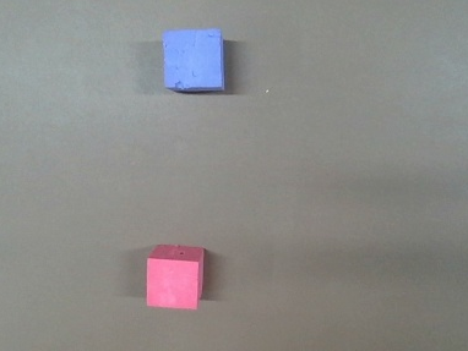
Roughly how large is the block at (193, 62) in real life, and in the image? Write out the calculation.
True size ≈ 6.2 cm
Endpoints: (193, 29), (193, 91)
Apparent size = 91 - 29 = 62 px
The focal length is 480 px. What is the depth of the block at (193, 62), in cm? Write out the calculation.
Distance from the camera = focal length · true size / apparent size = 480 · 6.2 / 62 = 48.0 cm
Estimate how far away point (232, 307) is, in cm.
61.4
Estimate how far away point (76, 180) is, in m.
0.589
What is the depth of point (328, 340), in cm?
61.8
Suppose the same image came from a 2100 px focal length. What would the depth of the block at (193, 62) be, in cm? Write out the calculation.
Distance from the camera = focal length · true size / apparent size = 2100 · 6.2 / 62 = 210.0 cm
